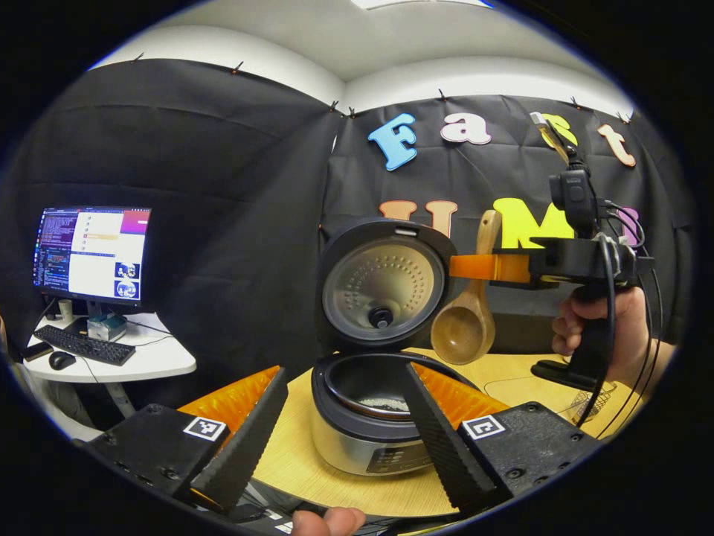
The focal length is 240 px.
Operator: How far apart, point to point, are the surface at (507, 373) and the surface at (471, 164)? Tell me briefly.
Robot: Straight line: 811 millimetres.
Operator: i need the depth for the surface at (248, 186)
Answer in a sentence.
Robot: It's roughly 788 millimetres from the lens.
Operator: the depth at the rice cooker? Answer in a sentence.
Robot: The depth is 168 millimetres.
